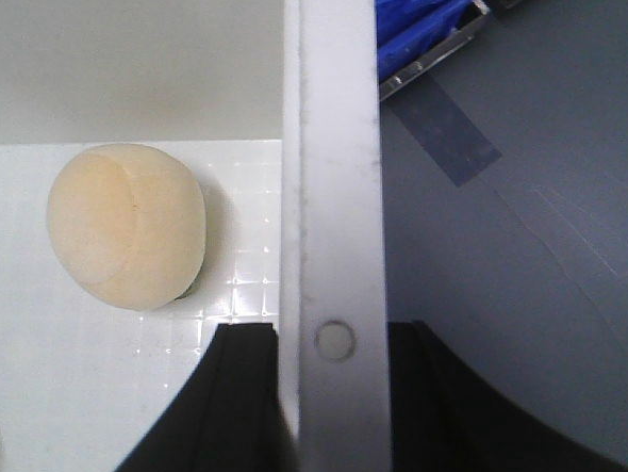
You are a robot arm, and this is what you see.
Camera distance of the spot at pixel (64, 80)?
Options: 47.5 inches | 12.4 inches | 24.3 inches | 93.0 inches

12.4 inches

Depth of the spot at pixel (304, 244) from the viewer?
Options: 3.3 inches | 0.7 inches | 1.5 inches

3.3 inches

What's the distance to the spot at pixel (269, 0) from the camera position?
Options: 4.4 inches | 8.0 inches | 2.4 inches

8.0 inches

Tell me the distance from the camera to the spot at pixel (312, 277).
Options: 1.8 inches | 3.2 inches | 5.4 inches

3.2 inches

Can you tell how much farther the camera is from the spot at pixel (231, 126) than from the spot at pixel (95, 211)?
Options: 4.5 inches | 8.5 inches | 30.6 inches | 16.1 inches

8.5 inches

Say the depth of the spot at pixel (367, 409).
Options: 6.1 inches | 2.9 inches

2.9 inches

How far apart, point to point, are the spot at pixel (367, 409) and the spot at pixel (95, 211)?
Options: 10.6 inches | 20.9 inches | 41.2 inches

10.6 inches

